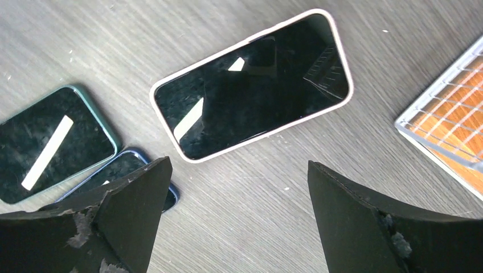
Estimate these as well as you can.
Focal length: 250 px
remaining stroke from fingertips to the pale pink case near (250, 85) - 0.074 m
